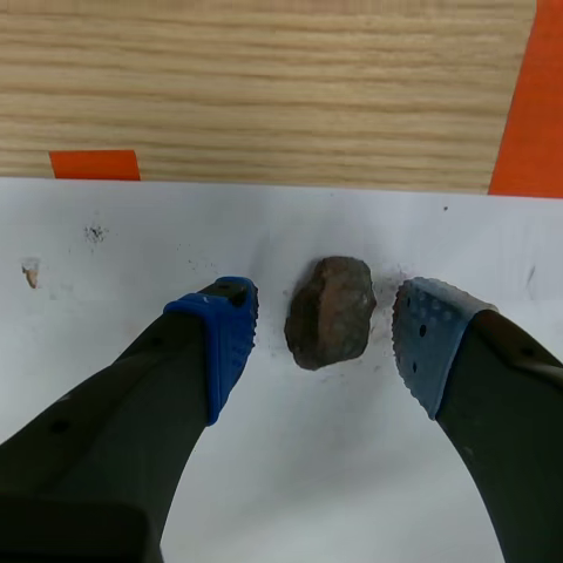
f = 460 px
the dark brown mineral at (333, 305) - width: 0.8 in.
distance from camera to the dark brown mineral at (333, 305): 4.4 in.
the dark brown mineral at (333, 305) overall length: 1.2 in.
